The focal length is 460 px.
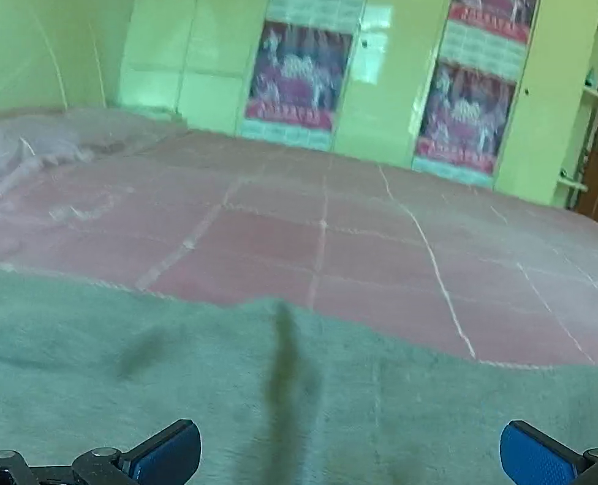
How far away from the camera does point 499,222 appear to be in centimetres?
96.4

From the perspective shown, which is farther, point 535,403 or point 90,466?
point 535,403

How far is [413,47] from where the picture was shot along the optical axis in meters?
1.84

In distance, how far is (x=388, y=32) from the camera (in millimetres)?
1828

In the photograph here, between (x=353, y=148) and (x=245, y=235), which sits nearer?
(x=245, y=235)

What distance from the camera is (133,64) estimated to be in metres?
1.90

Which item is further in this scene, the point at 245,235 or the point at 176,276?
the point at 245,235

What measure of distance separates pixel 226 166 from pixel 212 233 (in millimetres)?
429

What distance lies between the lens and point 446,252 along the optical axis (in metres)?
0.65

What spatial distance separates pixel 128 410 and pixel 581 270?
79.5 centimetres

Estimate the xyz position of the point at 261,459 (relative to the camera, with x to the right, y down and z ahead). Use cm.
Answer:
(-2.1, 10.8, 21.4)

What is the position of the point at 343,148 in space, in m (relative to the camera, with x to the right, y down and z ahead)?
(0.187, -0.414, 2.003)

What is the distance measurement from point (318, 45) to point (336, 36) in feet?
0.27

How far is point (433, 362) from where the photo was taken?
33.4 centimetres

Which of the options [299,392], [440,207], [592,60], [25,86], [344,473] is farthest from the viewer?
[592,60]

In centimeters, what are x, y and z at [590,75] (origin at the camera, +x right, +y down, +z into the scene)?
(158.9, -102.4, 212.0)

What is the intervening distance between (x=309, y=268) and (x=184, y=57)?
1.71 meters

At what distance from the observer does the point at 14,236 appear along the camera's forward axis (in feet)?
1.55

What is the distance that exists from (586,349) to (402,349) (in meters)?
0.25

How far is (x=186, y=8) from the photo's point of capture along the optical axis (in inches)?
71.58

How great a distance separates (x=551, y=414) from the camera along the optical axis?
0.28 metres

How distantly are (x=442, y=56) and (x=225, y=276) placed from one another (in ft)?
5.82

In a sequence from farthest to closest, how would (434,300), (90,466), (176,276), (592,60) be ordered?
(592,60), (434,300), (176,276), (90,466)
